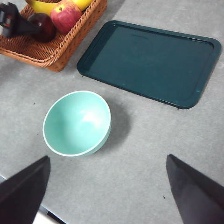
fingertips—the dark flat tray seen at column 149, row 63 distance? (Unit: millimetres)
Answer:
344 mm.
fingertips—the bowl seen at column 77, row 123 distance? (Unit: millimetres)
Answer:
293 mm.
